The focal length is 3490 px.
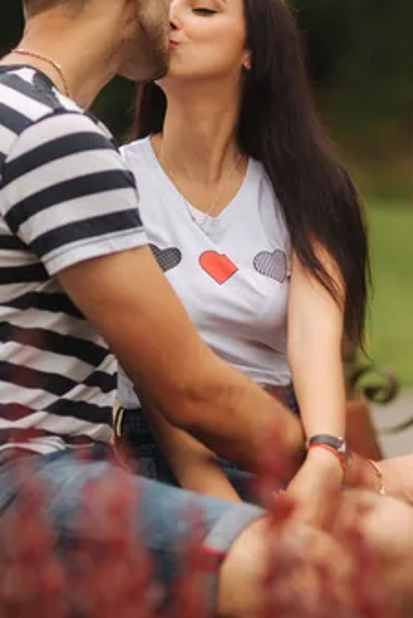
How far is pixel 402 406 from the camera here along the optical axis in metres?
18.5

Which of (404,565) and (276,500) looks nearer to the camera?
(276,500)

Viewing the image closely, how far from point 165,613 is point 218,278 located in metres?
1.89

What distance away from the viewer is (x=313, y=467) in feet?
20.8

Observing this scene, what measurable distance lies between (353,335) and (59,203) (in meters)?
1.97

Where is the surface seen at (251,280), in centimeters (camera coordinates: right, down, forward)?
(9, -6, 705)

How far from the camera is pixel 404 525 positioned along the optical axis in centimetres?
535

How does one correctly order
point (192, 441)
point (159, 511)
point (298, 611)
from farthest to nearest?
1. point (192, 441)
2. point (159, 511)
3. point (298, 611)

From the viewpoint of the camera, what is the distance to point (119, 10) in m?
6.08

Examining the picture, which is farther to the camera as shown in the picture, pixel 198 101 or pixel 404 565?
pixel 198 101

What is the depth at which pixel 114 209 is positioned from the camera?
5.45m

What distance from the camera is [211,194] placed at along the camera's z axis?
7.34m

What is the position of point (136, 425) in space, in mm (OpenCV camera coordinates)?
(-139, 229, 6899)

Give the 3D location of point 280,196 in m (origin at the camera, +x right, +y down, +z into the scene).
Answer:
(0.16, -0.24, 7.31)

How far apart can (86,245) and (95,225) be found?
45 mm

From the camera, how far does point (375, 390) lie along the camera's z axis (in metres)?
9.82

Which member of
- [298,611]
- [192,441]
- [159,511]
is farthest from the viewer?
[192,441]

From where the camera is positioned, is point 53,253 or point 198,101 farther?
point 198,101

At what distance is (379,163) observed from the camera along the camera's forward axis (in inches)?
2275

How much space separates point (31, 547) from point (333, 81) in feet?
185

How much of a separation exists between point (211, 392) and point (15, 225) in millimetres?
519

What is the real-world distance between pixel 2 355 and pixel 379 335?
836 inches

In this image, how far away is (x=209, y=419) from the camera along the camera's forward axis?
5.87 metres
